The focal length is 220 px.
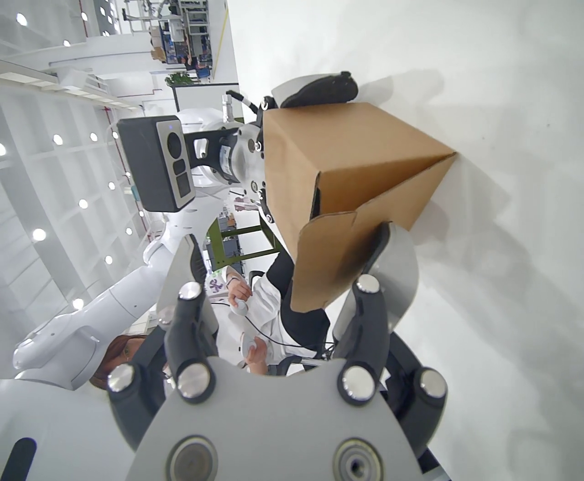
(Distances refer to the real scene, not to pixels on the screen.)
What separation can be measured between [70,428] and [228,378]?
1.186ft

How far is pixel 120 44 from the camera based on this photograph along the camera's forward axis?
13.767 feet

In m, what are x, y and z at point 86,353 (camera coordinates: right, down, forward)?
(-0.383, 0.237, 0.381)

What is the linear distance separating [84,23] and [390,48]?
7.60 metres

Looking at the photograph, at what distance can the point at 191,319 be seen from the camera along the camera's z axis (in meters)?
0.07

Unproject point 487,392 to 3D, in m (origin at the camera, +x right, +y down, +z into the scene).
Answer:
(0.120, 0.097, 0.114)

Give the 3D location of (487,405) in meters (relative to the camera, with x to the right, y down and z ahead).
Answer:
(0.123, 0.107, 0.114)

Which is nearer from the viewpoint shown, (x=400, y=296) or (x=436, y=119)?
(x=400, y=296)

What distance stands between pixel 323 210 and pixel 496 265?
91mm

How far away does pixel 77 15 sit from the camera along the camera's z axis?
4.03 metres

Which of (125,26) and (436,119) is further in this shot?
(125,26)

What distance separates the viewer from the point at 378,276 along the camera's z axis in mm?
85

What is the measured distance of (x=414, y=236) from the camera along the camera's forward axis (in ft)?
0.47

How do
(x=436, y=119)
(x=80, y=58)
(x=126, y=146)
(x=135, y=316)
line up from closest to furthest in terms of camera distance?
(x=436, y=119) → (x=126, y=146) → (x=135, y=316) → (x=80, y=58)

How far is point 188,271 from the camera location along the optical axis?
9.8 cm

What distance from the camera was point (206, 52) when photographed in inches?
176.54

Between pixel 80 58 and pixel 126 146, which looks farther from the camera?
pixel 80 58

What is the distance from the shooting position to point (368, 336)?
0.215 feet

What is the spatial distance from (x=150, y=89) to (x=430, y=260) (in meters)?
7.62

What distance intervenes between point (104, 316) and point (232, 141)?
1.476ft

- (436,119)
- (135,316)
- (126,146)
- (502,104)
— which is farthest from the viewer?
(135,316)

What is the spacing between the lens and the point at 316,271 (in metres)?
0.11

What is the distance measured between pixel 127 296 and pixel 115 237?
267.26 inches
